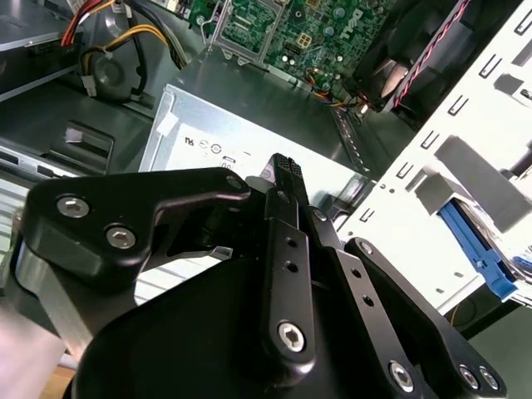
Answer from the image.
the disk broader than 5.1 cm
no
